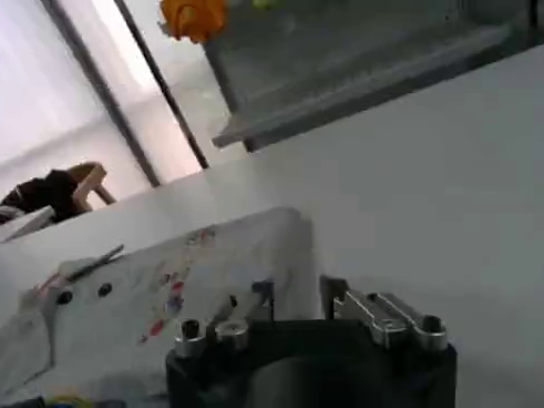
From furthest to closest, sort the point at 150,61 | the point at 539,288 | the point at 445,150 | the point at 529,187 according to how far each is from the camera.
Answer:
the point at 150,61 → the point at 445,150 → the point at 529,187 → the point at 539,288

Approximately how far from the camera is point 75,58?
1835 mm

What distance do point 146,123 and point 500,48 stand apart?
1594 mm

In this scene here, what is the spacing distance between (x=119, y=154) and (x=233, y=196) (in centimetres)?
178.4

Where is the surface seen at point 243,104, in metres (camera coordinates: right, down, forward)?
(-0.118, -0.409, 1.535)

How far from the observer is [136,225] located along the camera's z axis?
0.56 m

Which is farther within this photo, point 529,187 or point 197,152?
point 197,152

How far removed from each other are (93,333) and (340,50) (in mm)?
1333

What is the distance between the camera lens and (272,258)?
1.012 ft

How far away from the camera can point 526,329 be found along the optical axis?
0.551 feet

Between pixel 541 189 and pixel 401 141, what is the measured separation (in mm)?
190

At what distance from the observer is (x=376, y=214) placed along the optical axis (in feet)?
1.03

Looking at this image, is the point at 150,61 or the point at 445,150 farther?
the point at 150,61

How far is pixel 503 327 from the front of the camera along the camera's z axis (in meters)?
0.17

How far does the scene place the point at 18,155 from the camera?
7.251 ft

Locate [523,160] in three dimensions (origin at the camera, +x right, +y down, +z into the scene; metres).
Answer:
(0.206, -0.036, 0.289)

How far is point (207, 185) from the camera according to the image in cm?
59.5

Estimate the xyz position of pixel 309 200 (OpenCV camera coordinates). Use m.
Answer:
(0.040, -0.004, 0.391)

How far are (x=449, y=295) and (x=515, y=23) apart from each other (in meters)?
1.04

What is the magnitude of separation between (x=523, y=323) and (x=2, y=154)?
105.99 inches

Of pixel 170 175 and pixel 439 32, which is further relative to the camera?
pixel 170 175

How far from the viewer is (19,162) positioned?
2.23 metres

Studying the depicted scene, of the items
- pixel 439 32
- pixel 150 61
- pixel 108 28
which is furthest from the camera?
pixel 108 28
